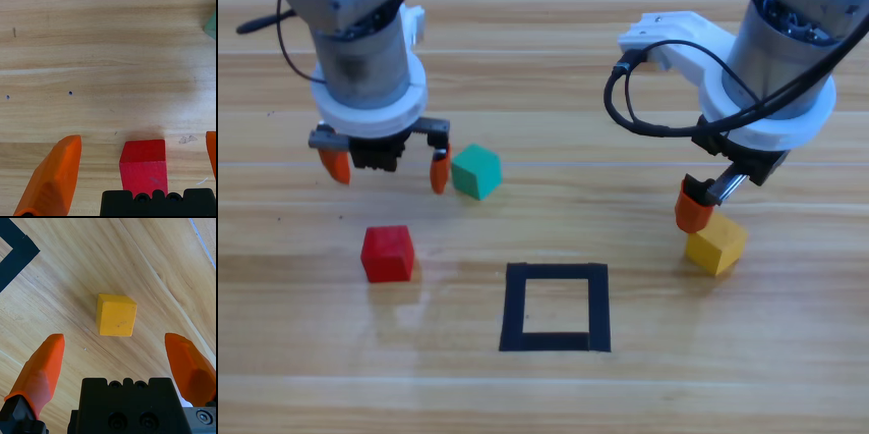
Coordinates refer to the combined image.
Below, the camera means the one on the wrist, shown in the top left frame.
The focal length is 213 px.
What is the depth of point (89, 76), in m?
0.195
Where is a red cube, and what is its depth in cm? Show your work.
Location: (143, 167)
Opposite edges: (120, 169), (166, 167)
Size in the image = sqrt((166 - 120)^2 + (169 - 167)^2) = 46 px
Actual size ≈ 4.0 cm
Depth = focal length * actual size / size in the image = 213 * 4.0 / 46 = 18.5 cm
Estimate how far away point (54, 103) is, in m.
0.210
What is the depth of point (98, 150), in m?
0.226
